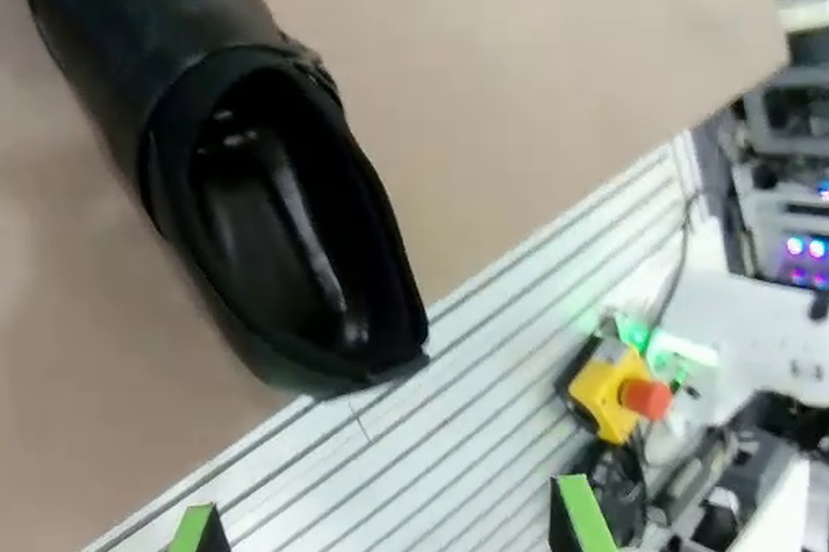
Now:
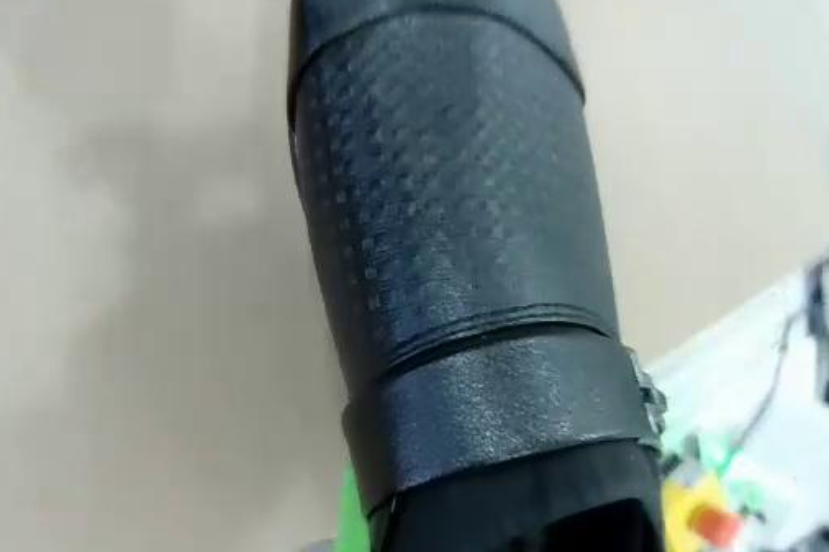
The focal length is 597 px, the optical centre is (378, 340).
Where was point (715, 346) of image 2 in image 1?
[616, 230]
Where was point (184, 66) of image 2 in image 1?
hidden
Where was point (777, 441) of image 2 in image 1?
[693, 313]
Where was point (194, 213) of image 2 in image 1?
hidden
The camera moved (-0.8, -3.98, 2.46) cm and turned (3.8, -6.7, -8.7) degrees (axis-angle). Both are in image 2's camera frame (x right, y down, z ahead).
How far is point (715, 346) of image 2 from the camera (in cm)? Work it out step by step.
In image 1: (616, 230)
Lens distortion: too large to triangulate
Depth by eye ≈ 53.2 cm
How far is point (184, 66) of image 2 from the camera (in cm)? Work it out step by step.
In image 1: hidden, so can't triangulate
Depth by eye ≈ 19.1 cm
